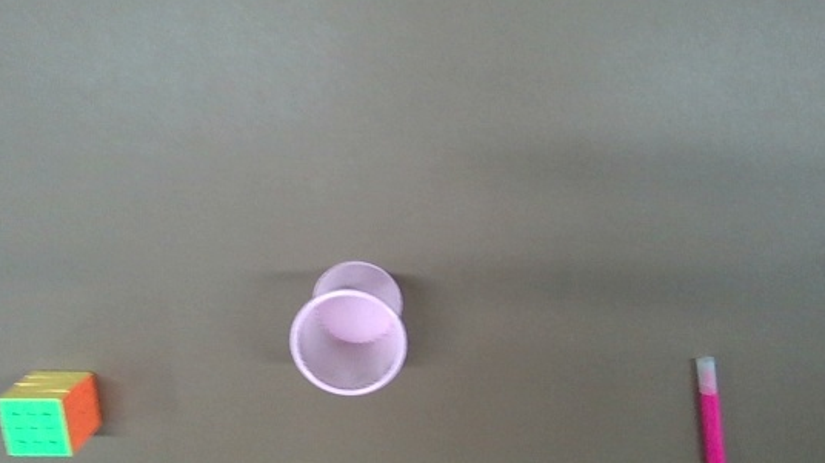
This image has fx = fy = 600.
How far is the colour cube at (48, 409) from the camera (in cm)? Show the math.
True span ~ 8.4 cm
Edges: (48, 371), (48, 457)
Apparent span = 457 - 371 = 86 px
Distance = focal length * true span / apparent span = 600 * 8.4 / 86 = 58.6 cm
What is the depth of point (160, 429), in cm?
61.1
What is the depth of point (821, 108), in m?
0.51
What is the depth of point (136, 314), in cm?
57.5
